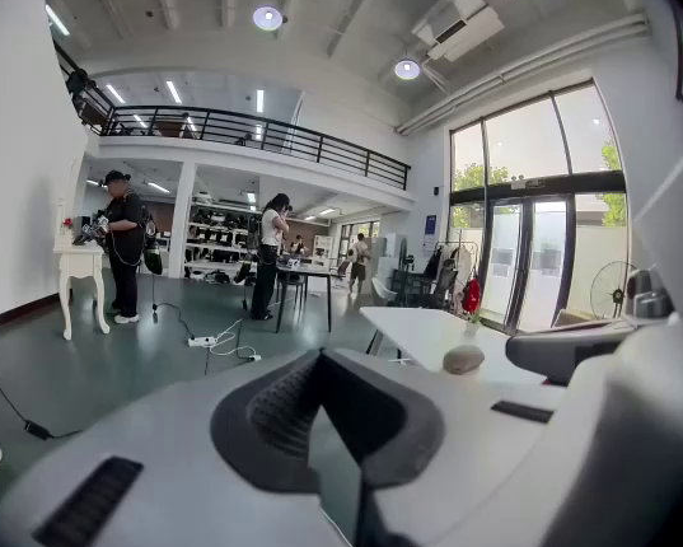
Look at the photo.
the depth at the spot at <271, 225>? 6.7 ft
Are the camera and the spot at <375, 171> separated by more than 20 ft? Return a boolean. false
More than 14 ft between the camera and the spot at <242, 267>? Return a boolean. false
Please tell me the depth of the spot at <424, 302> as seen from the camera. 11.0 ft
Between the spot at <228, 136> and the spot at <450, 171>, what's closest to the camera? the spot at <228, 136>
